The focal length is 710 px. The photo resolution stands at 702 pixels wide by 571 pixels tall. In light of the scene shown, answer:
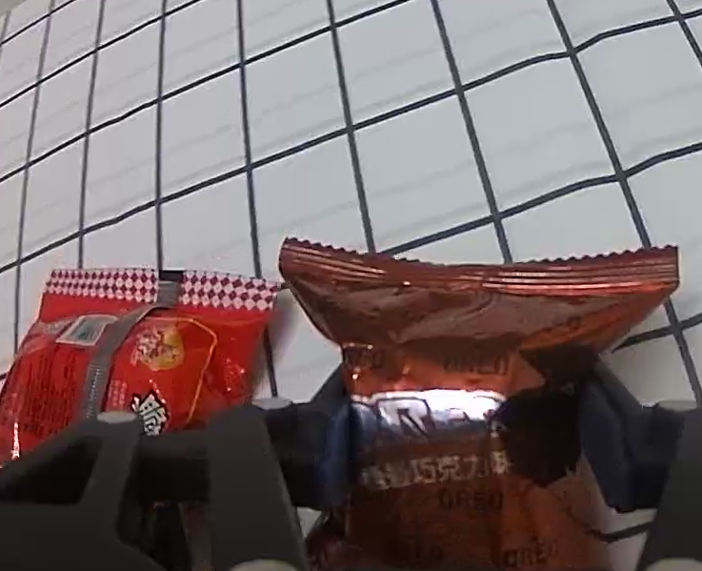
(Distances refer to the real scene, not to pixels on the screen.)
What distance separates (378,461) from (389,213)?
104mm

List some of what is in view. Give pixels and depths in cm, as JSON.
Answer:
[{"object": "brown packet", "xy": [477, 379], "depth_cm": 12.6}]

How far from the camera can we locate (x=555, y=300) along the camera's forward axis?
0.126 m

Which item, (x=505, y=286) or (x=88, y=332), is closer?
(x=505, y=286)

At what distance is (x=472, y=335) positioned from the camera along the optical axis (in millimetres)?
129

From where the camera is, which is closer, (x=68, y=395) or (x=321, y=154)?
(x=68, y=395)

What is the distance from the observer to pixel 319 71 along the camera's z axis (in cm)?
24.5

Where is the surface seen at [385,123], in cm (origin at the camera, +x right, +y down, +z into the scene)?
(1.1, -5.2, 22.7)

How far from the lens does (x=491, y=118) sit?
8.36 inches

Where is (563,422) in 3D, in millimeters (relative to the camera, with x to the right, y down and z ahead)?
(38, 26, 126)

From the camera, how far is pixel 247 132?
24.8cm

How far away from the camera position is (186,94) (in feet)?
0.879

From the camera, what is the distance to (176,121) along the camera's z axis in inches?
10.43

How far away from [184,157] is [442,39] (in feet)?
0.339

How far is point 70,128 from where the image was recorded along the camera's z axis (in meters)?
0.291

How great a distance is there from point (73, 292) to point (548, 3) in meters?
0.190

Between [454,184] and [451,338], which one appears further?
[454,184]

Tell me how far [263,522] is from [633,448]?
57mm
